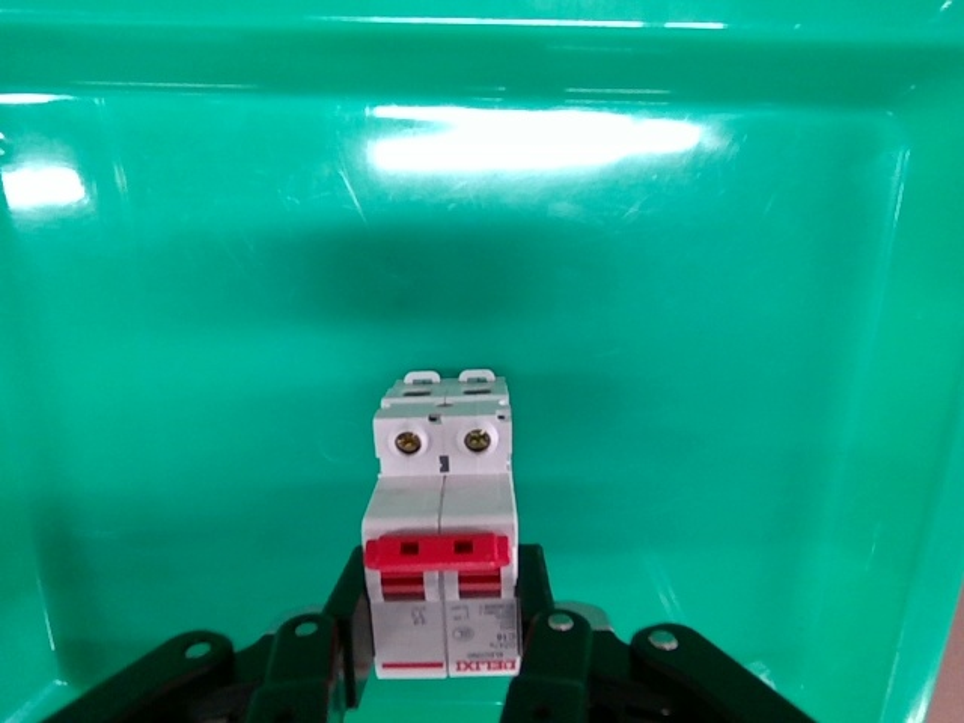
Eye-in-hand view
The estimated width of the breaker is 0.04 meters.
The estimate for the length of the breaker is 0.08 meters.
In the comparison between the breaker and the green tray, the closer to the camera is the breaker.
